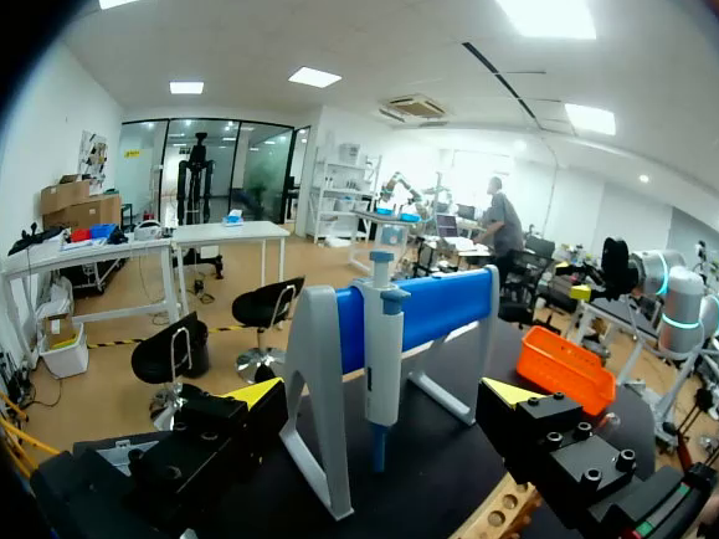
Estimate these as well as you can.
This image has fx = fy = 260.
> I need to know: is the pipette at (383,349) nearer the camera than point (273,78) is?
yes
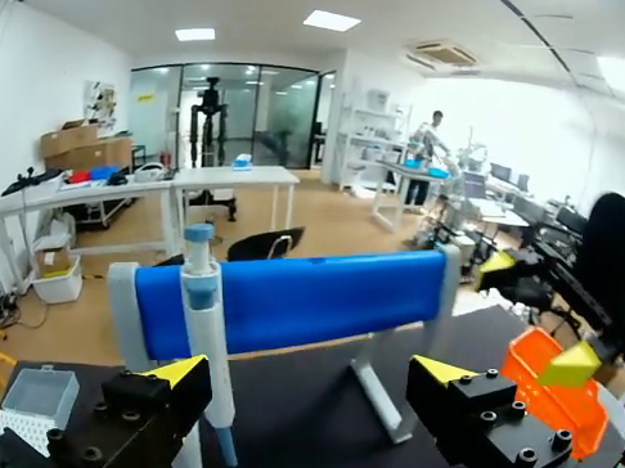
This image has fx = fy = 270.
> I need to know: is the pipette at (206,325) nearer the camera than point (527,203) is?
yes
